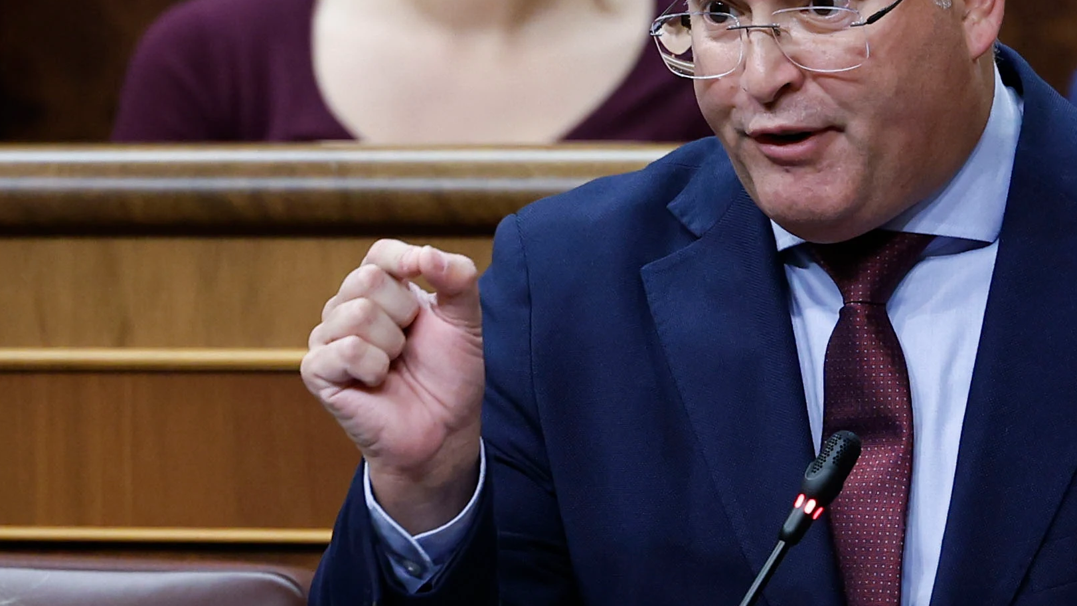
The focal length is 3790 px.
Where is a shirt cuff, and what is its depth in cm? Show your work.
Location: (423, 548)
Opposite edges: (390, 570), (486, 476)
Size in pixels = √((486 - 390)² + (570 - 476)²) = 134 px
True size ≈ 7.2 cm
Distance = focal length · true size / size in pixels = 3790 · 7.2 / 134 = 203.6 cm
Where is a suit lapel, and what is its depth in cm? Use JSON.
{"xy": [1030, 394], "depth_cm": 210.0}
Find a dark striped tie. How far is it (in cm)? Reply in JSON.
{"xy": [881, 457], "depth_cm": 213.2}
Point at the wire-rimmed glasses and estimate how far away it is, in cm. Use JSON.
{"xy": [787, 28], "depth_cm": 205.8}
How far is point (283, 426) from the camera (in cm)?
266.0
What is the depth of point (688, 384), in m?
2.157
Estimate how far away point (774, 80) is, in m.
2.048
